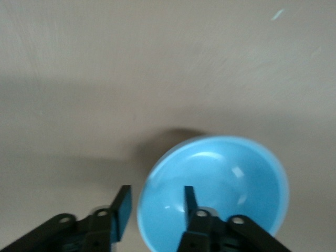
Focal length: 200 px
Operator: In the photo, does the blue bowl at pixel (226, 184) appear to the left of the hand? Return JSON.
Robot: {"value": false}
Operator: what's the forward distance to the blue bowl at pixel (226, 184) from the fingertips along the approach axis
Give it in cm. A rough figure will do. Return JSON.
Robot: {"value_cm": 4}
